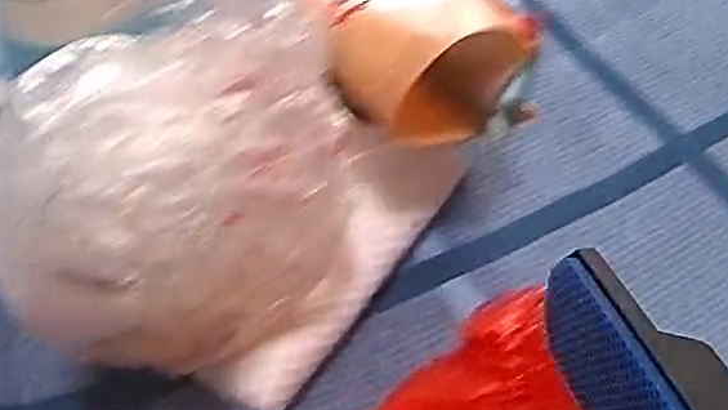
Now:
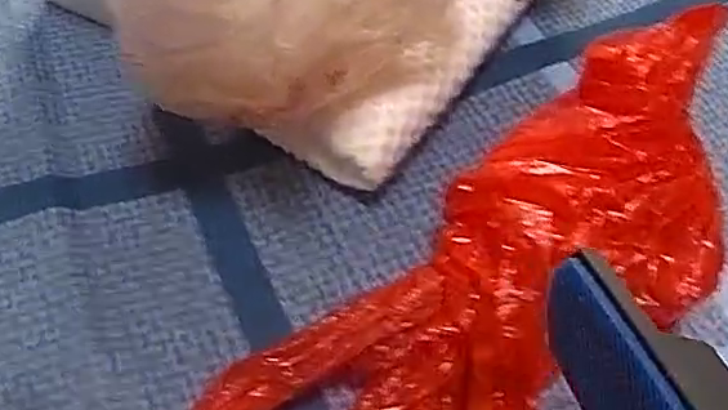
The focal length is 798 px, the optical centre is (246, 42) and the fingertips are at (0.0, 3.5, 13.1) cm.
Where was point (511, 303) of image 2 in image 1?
out of view
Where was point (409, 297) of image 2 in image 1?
out of view
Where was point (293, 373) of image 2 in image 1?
out of view
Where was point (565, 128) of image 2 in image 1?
[443, 393]
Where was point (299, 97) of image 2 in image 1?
[200, 352]
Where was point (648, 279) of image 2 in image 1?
out of view
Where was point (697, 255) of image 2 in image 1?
out of view
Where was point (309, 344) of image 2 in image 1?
out of view
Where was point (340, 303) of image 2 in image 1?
out of view
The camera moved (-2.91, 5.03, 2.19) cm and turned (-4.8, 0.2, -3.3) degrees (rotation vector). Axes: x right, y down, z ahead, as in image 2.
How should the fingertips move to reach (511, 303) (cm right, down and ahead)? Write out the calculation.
Same point in image 1: out of view, so can't triangulate
Estimated depth ≈ 13.8 cm
Right of the camera ≈ 5.0 cm
Down from the camera ≈ 4.9 cm
Offset = (right, down, depth) − fingertips = (5.0, 4.9, 13.8) − (0.0, 3.5, 13.1) = (5.0, 1.4, 0.7) cm
Between the fingers? no
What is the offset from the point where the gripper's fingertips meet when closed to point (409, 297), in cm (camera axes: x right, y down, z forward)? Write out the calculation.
Same point in image 1: out of view, so can't triangulate
Estimated depth ≈ 15.0 cm
Right of the camera ≈ 3.2 cm
Down from the camera ≈ 5.0 cm
Offset = (right, down, depth) − fingertips = (3.2, 5.0, 15.0) − (0.0, 3.5, 13.1) = (3.2, 1.5, 1.9) cm
Between the fingers? no
